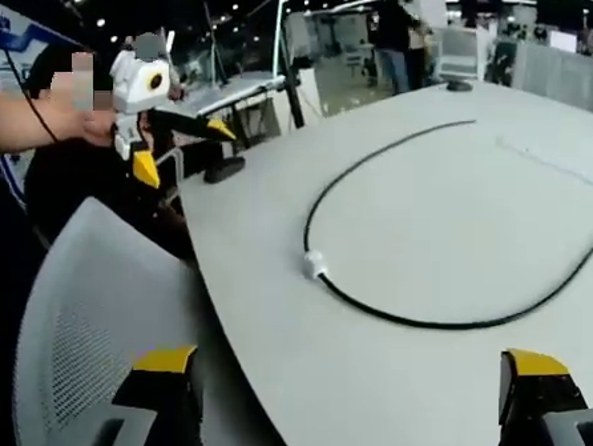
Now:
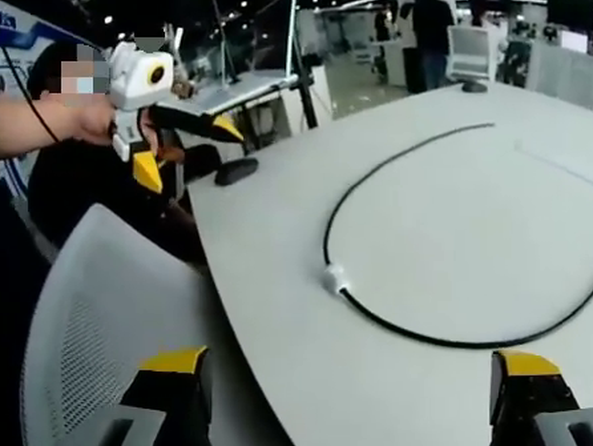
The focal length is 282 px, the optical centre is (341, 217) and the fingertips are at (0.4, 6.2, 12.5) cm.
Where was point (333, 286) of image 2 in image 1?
[312, 271]
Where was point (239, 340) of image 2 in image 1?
[227, 334]
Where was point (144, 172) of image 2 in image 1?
[143, 169]
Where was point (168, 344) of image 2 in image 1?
[158, 338]
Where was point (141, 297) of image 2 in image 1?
[132, 288]
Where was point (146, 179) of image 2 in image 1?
[145, 175]
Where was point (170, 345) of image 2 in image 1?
[160, 340]
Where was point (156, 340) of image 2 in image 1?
[146, 333]
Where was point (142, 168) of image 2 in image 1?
[142, 165]
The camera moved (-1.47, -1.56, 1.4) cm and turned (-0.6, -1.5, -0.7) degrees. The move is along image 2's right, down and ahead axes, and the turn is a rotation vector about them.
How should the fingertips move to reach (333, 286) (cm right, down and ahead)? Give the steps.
Same point in image 1: (312, 271)
Lens distortion: small
Without the rotation = (312, 271) rotated by (0.6, 1.5, 0.7) degrees = (319, 268)
Shift in y = 268 - 286 = -18 px
Pixels from centre = 268 - 217 = 51 px
Depth = (focal length · move down - pixels from centre · move ahead) / shift = (282 · (-1.56) - 51 · 1.4) / (-18) = (-439.92 - 71.4) / (-18) = -511.32 / (-18) = 28.4 cm
Right of the camera ≈ -0.7 cm
Down from the camera ≈ 7.1 cm
Offset = (right, down, depth) - fingertips = (-0.7, 7.1, 28.4) - (0.4, 6.2, 12.5) = (-1.1, 0.9, 15.9) cm
Between the fingers? no
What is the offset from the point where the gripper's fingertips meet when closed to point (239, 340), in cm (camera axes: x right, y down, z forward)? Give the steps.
Same point in image 1: (227, 334)
Lens distortion: too large to triangulate
Depth by eye ≈ 25.5 cm
Right of the camera ≈ -10.3 cm
Down from the camera ≈ 12.5 cm
Offset = (right, down, depth) - fingertips = (-10.3, 12.5, 25.5) - (0.4, 6.2, 12.5) = (-10.7, 6.3, 13.0) cm
Between the fingers? no
